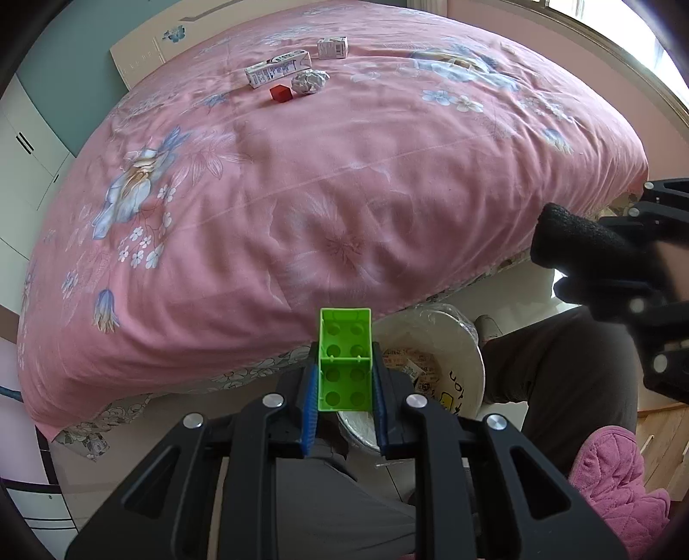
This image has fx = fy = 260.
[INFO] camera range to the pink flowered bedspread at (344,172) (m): 0.227
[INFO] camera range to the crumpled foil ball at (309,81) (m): 0.287
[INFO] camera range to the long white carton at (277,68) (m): 0.346
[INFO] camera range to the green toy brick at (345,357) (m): 0.102
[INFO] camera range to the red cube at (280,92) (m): 0.303
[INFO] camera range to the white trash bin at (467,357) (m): 0.410
